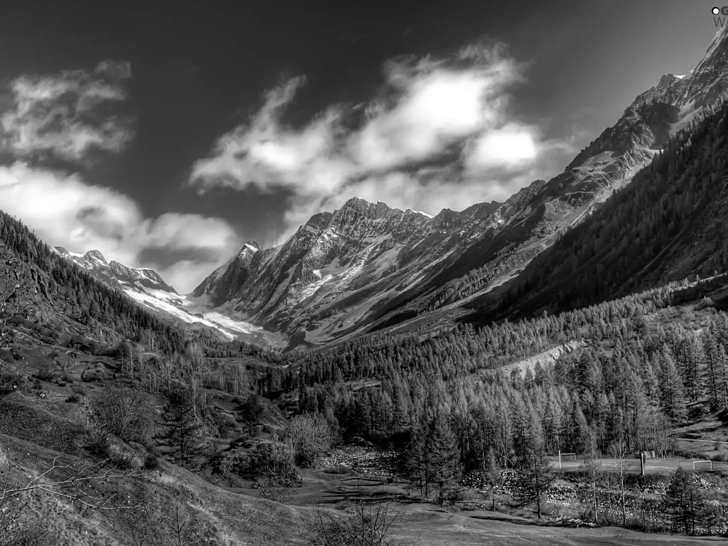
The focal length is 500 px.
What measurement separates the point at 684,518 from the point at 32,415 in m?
76.6

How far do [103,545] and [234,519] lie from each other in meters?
13.9

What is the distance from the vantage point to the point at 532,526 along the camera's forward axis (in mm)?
70536

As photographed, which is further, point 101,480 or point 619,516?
point 619,516

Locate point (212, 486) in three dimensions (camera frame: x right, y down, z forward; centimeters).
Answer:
(-1482, 2067, 4769)

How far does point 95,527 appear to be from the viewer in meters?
28.5

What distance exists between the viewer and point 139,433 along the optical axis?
68.4 meters

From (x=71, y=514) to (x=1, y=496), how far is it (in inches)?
943

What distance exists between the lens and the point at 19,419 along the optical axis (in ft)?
158

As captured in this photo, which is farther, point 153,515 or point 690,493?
point 690,493

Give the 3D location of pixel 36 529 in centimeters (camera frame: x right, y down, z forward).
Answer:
(-1691, 1320, 2445)

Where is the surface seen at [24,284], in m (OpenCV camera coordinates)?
(-7.02, 0.24, 9.78)

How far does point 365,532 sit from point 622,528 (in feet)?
152

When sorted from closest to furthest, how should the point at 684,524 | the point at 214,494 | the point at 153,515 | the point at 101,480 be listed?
the point at 101,480 → the point at 153,515 → the point at 214,494 → the point at 684,524

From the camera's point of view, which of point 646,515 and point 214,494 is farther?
point 646,515

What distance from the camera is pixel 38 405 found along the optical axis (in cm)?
6562

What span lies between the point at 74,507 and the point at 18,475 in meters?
4.29

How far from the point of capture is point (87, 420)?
207ft

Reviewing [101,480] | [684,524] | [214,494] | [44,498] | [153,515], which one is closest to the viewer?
[101,480]

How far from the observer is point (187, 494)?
38.5 metres

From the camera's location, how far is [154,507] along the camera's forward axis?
34.0m

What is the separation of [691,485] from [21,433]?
78157 mm

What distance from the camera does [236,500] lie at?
149 feet
